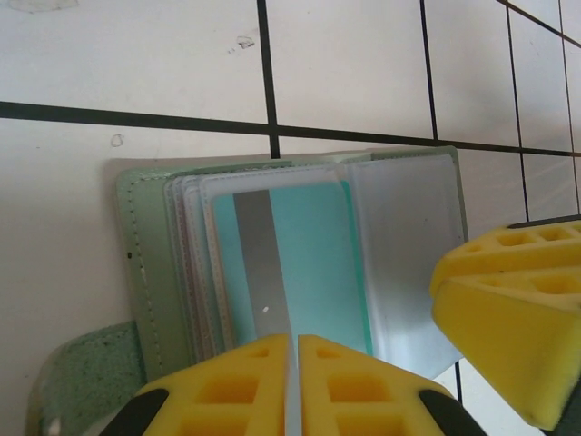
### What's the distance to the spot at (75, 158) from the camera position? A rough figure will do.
4 in

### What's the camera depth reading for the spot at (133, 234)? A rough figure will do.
4 in

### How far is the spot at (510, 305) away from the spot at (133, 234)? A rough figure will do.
4 in

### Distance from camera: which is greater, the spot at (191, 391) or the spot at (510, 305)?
the spot at (510, 305)

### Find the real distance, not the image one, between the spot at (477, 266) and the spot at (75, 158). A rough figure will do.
5 in

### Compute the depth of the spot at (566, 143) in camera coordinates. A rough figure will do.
11 in

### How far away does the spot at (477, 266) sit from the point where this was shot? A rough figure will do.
5 in

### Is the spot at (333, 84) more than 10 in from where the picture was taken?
no

